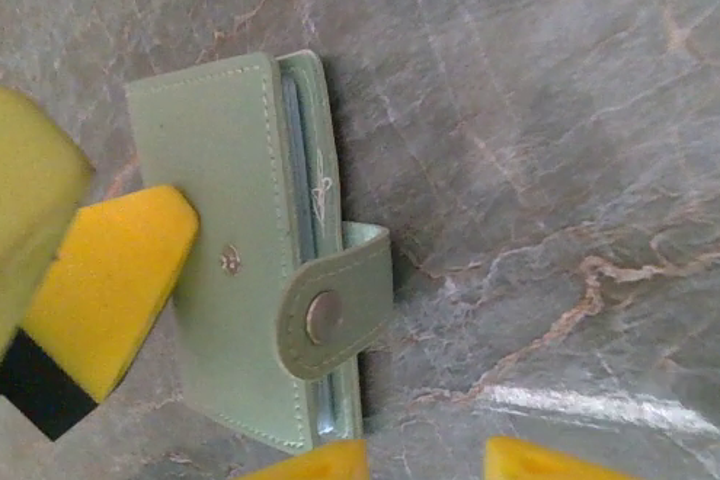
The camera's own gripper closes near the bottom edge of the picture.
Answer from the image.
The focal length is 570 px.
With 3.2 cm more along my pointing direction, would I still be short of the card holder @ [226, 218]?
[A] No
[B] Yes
[B] Yes
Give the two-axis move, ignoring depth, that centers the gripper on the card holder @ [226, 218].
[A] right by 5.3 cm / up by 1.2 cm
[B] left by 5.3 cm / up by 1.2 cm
[B] left by 5.3 cm / up by 1.2 cm
